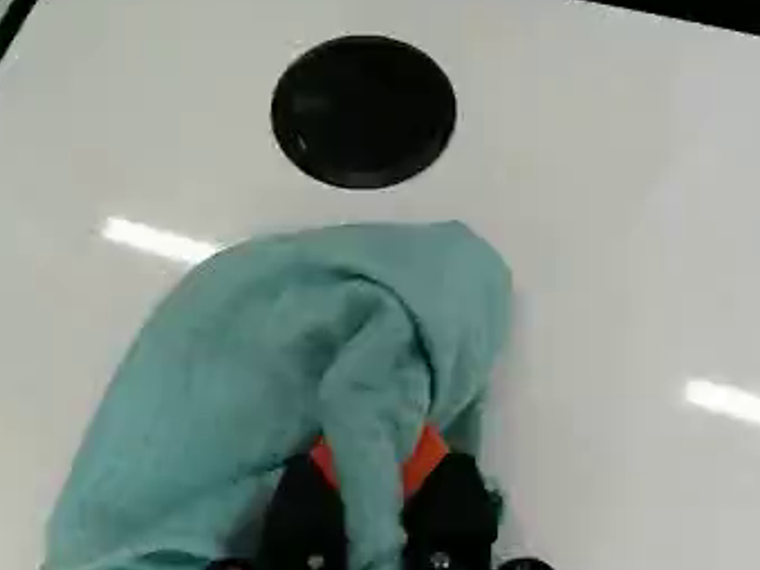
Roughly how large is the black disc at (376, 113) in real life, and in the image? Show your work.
True size ≈ 9.0 cm
Opposite edges: (270, 113), (456, 113)
Size in the image = 456 - 270 = 186 px
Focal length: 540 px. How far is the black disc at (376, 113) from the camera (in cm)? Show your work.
Distance from the camera = focal length * true size / size in the image = 540 * 9.0 / 186 = 26.1 cm
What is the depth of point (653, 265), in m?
0.235
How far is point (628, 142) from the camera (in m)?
0.253
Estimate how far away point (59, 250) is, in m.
0.240
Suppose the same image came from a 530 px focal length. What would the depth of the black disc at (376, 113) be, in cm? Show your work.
Distance from the camera = focal length * true size / size in the image = 530 * 9.0 / 186 = 25.6 cm
